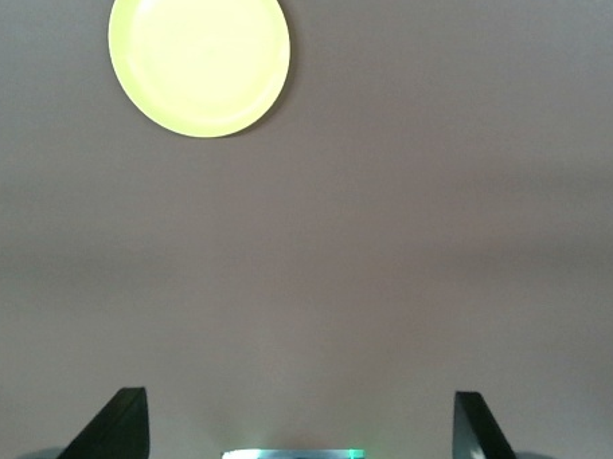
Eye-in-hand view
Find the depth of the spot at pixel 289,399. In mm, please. 700 mm
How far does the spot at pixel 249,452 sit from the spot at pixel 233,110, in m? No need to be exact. 0.47 m
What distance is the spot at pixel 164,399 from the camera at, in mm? 710 mm
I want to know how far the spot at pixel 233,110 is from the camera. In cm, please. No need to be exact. 57 cm
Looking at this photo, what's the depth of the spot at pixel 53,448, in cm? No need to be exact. 75 cm
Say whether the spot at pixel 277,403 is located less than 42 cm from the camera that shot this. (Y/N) N
